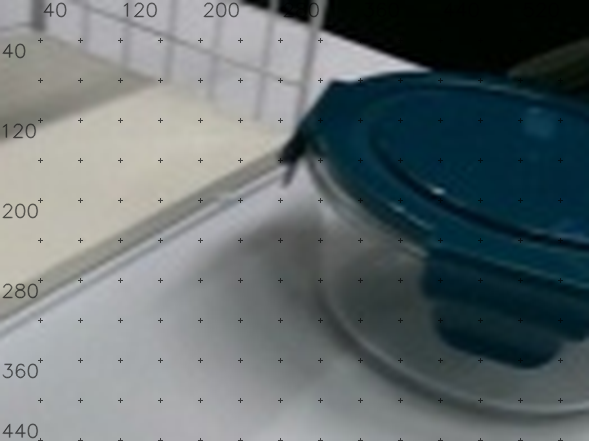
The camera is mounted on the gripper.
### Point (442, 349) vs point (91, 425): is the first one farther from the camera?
Yes.

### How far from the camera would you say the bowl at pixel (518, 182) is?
0.306 meters.

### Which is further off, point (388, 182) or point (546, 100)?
Point (546, 100).

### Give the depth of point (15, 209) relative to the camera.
0.344 meters.

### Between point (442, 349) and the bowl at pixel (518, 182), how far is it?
0.063 meters.

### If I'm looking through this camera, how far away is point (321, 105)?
0.332 meters.

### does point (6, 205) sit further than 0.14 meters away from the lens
Yes.

